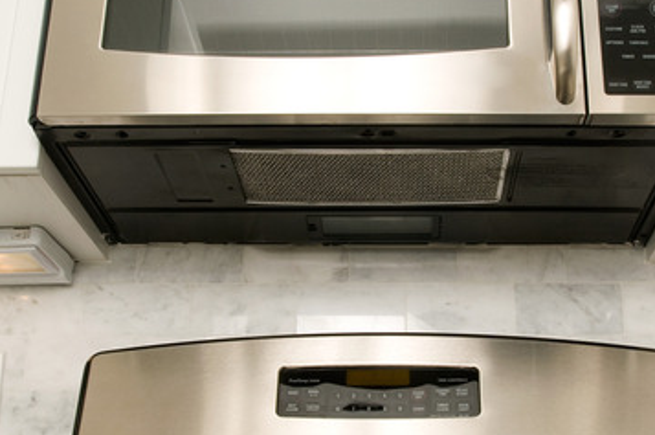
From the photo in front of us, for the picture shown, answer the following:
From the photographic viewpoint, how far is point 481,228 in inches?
57.1

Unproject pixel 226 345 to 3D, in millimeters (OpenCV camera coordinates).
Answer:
(-138, 178, 1309)

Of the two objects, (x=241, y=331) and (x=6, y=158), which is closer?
(x=6, y=158)

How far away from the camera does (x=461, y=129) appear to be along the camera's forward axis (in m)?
1.19

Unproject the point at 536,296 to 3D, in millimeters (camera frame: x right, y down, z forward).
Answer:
(336, 126, 1487)

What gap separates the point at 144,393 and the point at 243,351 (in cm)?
15

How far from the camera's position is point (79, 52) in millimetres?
1239

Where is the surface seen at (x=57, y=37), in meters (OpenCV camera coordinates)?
(-0.35, -0.23, 1.25)

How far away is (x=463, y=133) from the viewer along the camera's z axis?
1.20 metres

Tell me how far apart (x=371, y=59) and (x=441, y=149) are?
5.9 inches

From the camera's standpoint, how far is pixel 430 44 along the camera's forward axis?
1.21 meters

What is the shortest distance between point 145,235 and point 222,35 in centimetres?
41

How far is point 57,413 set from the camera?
148cm

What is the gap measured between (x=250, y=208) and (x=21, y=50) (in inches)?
15.0

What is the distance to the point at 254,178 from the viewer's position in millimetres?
1345

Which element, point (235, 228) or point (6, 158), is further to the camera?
point (235, 228)

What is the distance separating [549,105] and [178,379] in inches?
24.3

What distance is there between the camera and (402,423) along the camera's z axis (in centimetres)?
124

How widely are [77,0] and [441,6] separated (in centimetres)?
47

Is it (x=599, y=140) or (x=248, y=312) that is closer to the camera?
(x=599, y=140)

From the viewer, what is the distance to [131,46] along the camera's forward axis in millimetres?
1247
